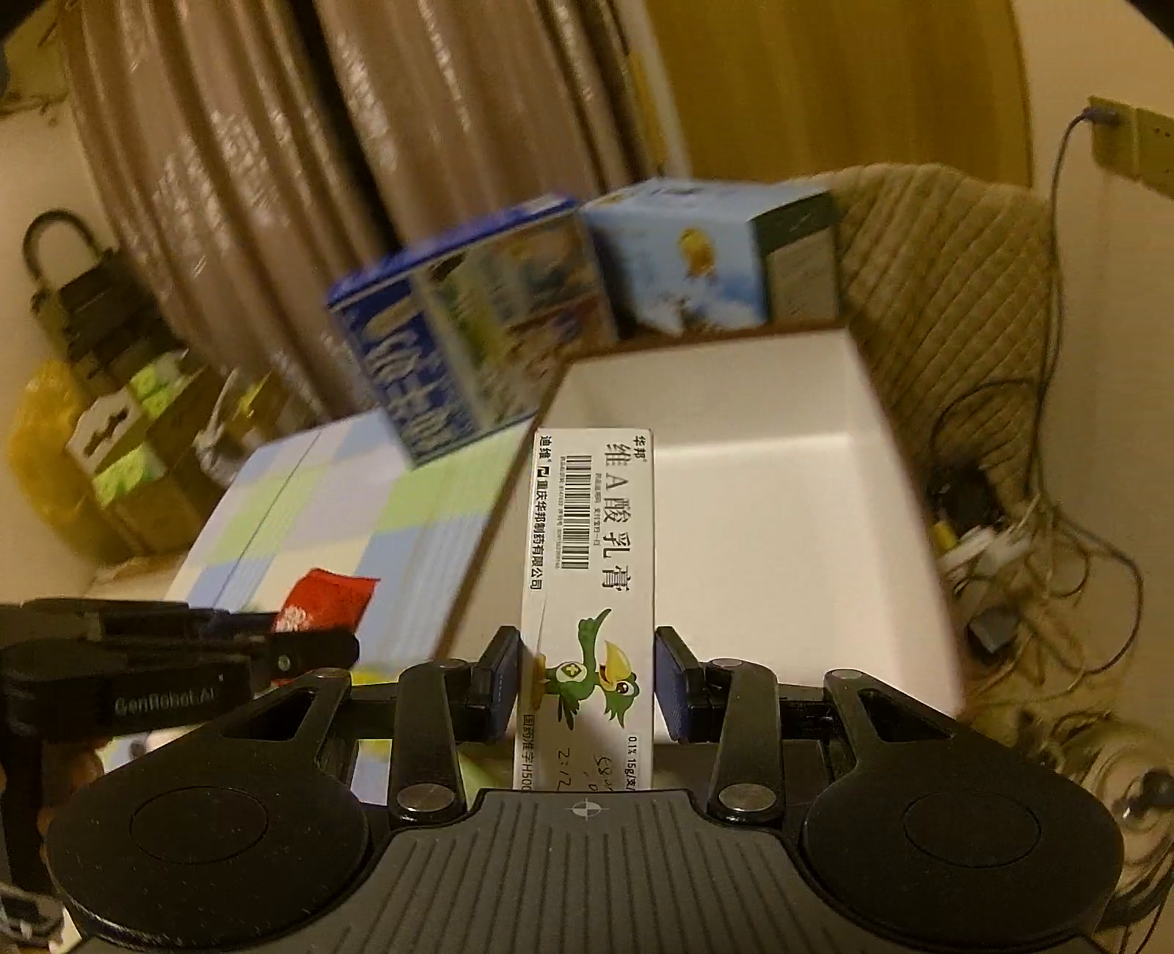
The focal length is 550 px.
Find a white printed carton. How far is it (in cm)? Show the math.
Location: (585, 697)
Edges: (522, 608), (652, 610)
Apparent size = √((652 - 522)² + (610 - 608)²) = 130 px
Actual size ≈ 3.3 cm
Depth = focal length · actual size / apparent size = 550 · 3.3 / 130 = 14.0 cm
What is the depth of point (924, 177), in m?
0.480
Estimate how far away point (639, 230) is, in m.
0.509
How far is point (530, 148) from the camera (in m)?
1.275
